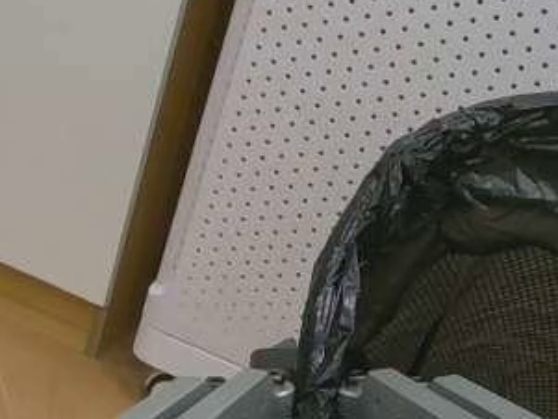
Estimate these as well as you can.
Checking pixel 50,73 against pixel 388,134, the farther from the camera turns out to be pixel 50,73.
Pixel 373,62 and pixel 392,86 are 3 centimeters apart.
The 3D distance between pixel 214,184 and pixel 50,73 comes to 22 centimeters.
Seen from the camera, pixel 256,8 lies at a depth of 66 centimeters.
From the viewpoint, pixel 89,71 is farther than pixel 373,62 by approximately 11 centimeters.
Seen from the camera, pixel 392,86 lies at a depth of 64 centimeters.
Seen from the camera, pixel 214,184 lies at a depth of 71 centimeters.
